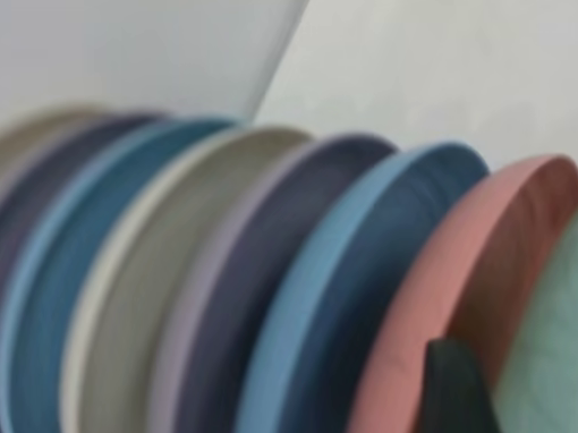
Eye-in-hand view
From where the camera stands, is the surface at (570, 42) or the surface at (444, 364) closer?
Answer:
the surface at (444, 364)
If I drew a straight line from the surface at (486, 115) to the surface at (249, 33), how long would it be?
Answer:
18.4 cm
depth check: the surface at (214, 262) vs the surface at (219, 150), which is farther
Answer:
the surface at (219, 150)
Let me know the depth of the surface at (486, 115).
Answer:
43.0 cm
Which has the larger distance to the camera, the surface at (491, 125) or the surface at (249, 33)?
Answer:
the surface at (249, 33)
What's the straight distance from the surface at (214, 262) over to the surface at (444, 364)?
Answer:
12.6 cm
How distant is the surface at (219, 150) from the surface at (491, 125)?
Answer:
22.2 cm
